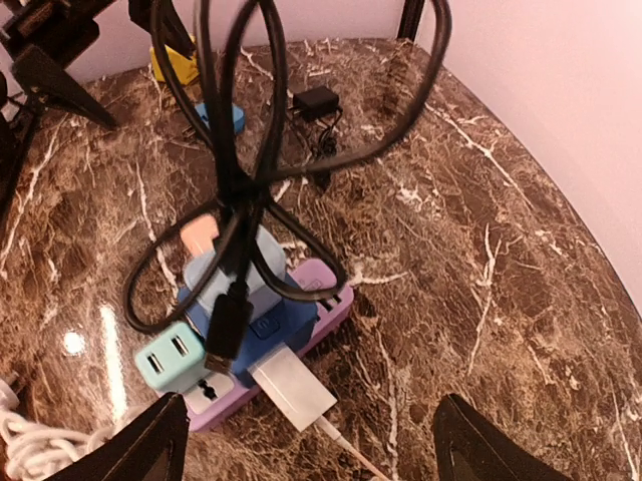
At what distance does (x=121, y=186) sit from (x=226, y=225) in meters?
0.294

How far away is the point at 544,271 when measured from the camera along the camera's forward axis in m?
0.315

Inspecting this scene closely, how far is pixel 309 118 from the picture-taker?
0.409 metres

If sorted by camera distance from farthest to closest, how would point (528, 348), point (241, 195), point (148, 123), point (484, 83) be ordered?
point (484, 83), point (148, 123), point (528, 348), point (241, 195)

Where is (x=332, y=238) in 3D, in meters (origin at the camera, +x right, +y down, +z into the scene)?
(0.019, -0.002, 0.318)

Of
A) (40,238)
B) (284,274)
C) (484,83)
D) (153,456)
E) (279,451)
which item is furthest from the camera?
(484,83)

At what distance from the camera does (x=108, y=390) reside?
0.222 meters

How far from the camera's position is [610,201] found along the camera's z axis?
1.123ft

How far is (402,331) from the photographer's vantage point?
10.70 inches

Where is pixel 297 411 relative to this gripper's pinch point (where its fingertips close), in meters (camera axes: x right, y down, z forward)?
(-0.008, 0.037, 0.072)

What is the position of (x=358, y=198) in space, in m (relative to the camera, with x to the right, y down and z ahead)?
(0.048, -0.043, 0.348)

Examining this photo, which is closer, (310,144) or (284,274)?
(284,274)

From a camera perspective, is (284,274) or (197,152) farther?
(197,152)

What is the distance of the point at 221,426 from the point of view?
22.0 centimetres

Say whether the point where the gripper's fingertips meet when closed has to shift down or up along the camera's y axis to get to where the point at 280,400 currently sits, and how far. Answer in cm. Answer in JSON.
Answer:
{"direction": "down", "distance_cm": 3.3}

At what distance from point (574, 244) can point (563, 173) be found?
5.26 inches

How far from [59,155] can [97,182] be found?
0.102 m

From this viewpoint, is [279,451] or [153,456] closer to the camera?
[153,456]

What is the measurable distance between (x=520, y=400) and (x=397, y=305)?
0.144m

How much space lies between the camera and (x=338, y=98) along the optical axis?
0.413m

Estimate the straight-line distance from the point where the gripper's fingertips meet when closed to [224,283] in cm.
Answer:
6.2

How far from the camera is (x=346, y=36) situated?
0.631 metres

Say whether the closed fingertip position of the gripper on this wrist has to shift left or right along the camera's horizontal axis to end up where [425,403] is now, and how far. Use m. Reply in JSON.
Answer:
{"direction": "right", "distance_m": 0.089}

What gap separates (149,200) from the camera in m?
0.328

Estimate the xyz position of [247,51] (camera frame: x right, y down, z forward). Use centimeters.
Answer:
(-11.0, -32.5, 52.1)

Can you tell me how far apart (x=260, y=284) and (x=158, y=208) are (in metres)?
0.225

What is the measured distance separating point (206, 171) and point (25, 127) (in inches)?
13.21
